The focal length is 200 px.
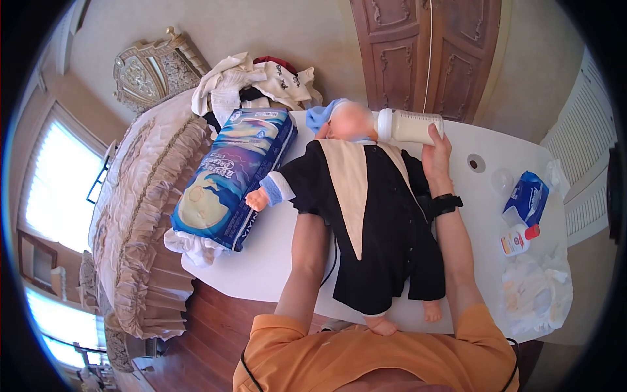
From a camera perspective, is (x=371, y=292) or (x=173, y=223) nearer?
(x=371, y=292)

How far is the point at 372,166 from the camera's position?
34.8cm

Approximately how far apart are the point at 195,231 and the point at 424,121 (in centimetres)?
51.1

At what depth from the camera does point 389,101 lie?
124.1 centimetres

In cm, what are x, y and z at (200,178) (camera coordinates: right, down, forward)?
(-27.0, -3.6, 41.7)

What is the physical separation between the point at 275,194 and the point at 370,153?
0.190m

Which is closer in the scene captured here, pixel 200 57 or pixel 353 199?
pixel 353 199

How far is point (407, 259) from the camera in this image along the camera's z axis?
299 mm

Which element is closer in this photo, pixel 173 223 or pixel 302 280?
pixel 302 280

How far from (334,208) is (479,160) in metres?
0.430

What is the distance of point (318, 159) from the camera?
365 mm

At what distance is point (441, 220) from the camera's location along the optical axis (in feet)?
1.073

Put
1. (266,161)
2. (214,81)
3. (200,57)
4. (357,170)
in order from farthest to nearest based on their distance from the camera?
(200,57)
(214,81)
(266,161)
(357,170)

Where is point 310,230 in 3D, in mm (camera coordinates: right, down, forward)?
(-9, 72, 388)

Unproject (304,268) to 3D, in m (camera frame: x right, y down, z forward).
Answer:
(-0.021, 0.137, 0.352)

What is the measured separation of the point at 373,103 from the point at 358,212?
1.285 meters

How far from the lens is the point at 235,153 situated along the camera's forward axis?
1.484 ft

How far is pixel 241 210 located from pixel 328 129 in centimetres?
26.0

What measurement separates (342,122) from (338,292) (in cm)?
34.8

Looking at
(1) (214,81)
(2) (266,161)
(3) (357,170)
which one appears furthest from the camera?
(1) (214,81)

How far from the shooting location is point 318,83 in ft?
4.189

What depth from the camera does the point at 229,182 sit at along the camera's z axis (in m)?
0.417

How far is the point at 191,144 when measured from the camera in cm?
115.9
